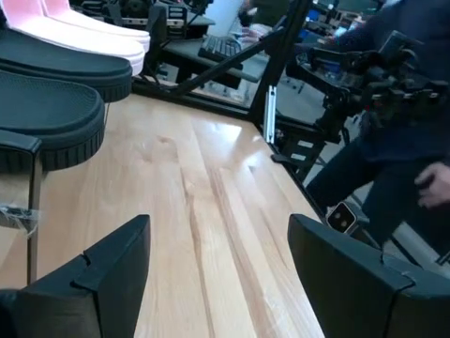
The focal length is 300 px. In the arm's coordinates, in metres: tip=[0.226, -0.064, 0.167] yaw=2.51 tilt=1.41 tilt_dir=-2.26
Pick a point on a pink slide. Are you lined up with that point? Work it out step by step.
Pink slide: at (27, 22)
Where the gripper would land if lowered straight down: below the picture
Gap right in the picture ≈ -0.181 m
Gap up in the picture ≈ 0.251 m
Picture right, in the arm's axes = (cos(yaw), sin(yaw)) = (cos(2.51), sin(2.51)) = (-0.807, 0.590)
Picture up, in the arm's axes = (-sin(yaw), cos(yaw)) = (-0.590, -0.807)
Move = gap right × picture right + gap up × picture up = -0.181 × (-0.807, 0.590) + 0.251 × (-0.590, -0.807) = (-0.002, -0.309) m
Target = tip + move = (0.226, -0.064) + (-0.002, -0.309) = (0.224, -0.373) m
Distance to move = √((-0.002)² + (-0.309)²) = 0.309 m
Lined up (within 0.02 m)? 0.309 ≥ 0.02, so no
